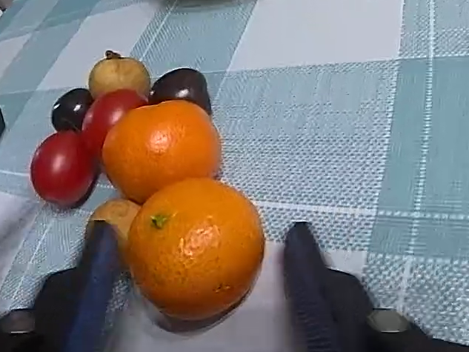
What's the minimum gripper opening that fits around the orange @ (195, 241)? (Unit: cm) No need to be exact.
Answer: It measures about 4 cm.
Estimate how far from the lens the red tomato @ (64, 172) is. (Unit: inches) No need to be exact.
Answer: Around 7 in.
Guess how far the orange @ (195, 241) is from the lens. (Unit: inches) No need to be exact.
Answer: About 4 in.
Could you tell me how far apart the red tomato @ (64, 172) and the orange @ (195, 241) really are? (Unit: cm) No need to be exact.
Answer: It's about 9 cm.
